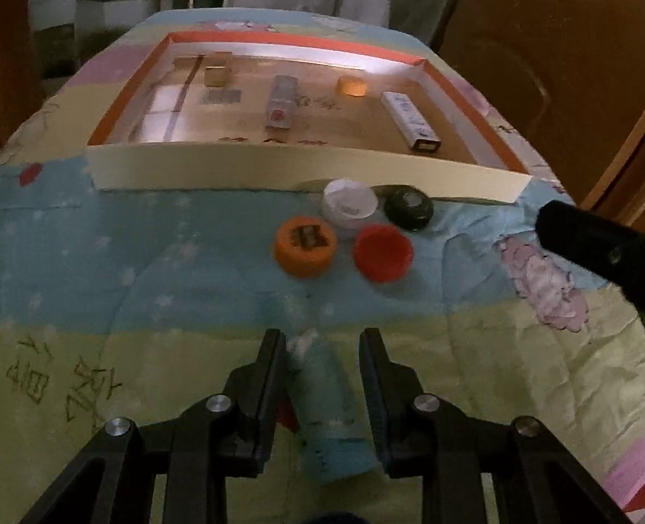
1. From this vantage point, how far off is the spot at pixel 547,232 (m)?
0.103 m
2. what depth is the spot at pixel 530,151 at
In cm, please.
32.7 cm
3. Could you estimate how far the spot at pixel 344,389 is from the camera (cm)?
12.3 cm
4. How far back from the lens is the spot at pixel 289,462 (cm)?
11.1 cm
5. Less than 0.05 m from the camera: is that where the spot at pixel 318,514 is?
nope
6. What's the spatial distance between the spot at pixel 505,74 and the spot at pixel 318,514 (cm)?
95.2 cm
